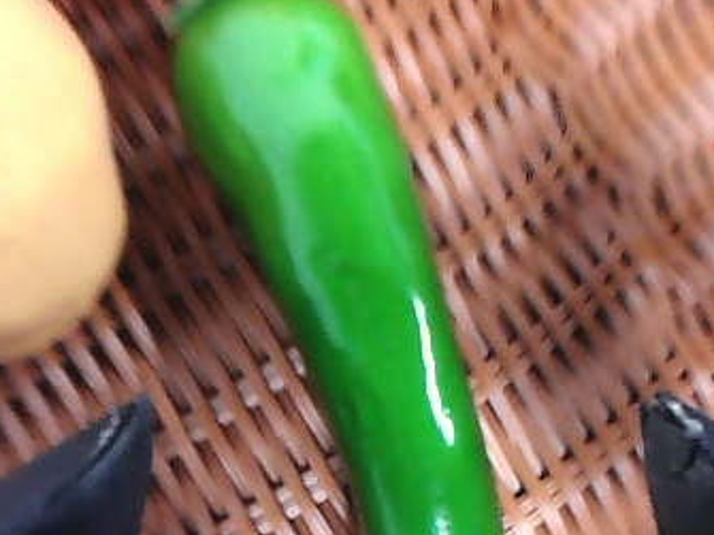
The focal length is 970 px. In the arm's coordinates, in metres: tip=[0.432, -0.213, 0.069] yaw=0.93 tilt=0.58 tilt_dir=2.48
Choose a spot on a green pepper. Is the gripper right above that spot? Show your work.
Green pepper: at (354, 363)
Going straight down, the gripper lands at: (399, 431)
Error right in the picture ≈ -0.007 m
Error up in the picture ≈ 0.011 m
Picture right, in the arm's axes = (cos(yaw), sin(yaw)) = (cos(0.93), sin(0.93)) = (0.598, 0.802)
Picture up, in the arm's axes = (-sin(yaw), cos(yaw)) = (-0.802, 0.598)
Move = error right × picture right + error up × picture up = -0.007 × (0.598, 0.802) + 0.011 × (-0.802, 0.598) = (-0.013, 0.001) m
Target = tip + move = (0.432, -0.213) + (-0.013, 0.001) = (0.419, -0.212) m
Distance to move = √((-0.013)² + 0.001²) = 0.013 m
Lined up (within 0.02 m)? 0.013 < 0.02, so yes
